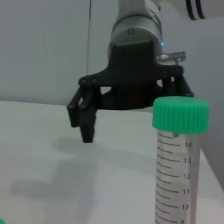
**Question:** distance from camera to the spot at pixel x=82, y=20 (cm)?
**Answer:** 84 centimeters

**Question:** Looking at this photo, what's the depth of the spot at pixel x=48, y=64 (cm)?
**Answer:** 87 centimeters

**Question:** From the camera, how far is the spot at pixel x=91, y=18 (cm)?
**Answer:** 84 centimeters

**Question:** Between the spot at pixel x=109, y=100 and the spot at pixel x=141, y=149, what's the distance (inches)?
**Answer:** 14 inches

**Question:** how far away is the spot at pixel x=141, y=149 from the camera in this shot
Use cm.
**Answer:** 74 centimeters

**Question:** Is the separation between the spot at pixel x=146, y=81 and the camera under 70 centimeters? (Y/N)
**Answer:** Y

